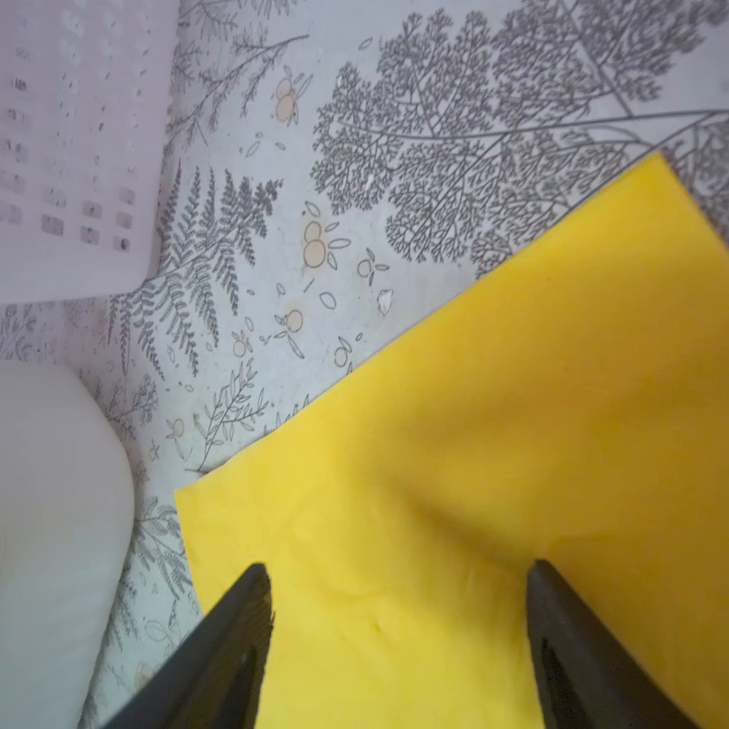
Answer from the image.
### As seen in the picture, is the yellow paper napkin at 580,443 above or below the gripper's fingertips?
above

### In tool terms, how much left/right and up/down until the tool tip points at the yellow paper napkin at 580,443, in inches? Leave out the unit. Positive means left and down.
(-1.6, -1.2)

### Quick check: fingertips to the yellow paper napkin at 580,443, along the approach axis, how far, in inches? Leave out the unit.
0.4

